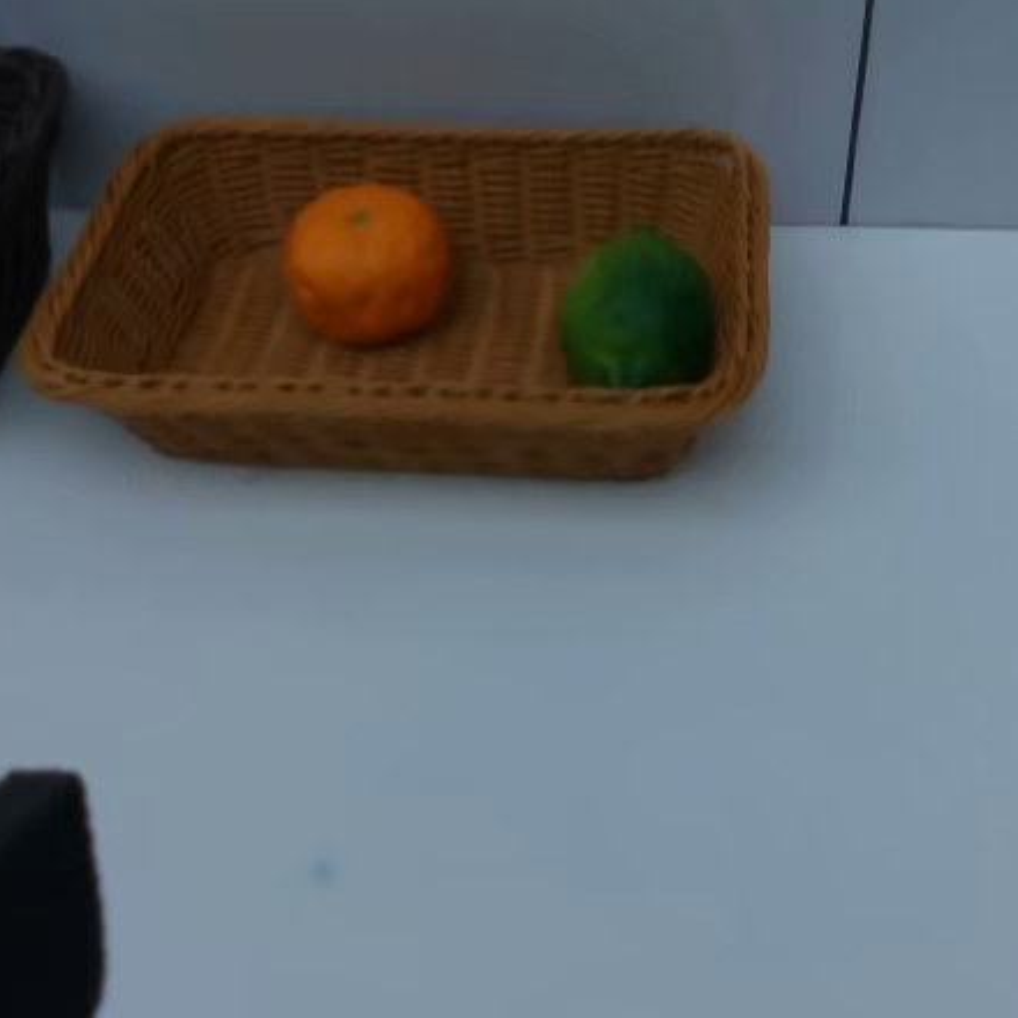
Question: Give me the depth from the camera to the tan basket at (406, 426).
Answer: Somewhere near 54.0 centimeters.

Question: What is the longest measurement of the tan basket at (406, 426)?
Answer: About 29.6 centimeters.

